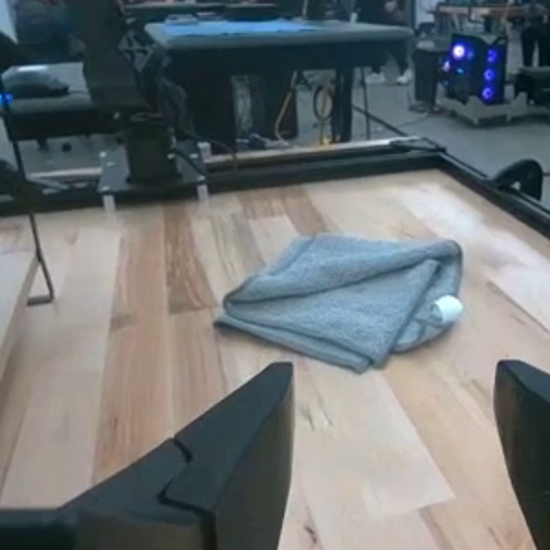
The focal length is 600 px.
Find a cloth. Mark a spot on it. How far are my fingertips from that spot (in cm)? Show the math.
Where the fingertips would meet: pixel (394, 381), depth: about 10.9 cm
Cloth: pixel (338, 303), depth: about 44.9 cm
Ahead = object depth - fingertip depth = 44.9 - 10.9 = 34.0 cm
Right of the fingertips: about -1.0 cm
Down from the fingertips: about -0.1 cm
Distance = sqrt(ahead^2 + right^2 + down^2) = sqrt(34.0^2 + (-1.0)^2 + (-0.1)^2) = 34.0 cm
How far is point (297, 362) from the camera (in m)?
0.40
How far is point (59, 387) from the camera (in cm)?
38.4
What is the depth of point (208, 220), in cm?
64.7
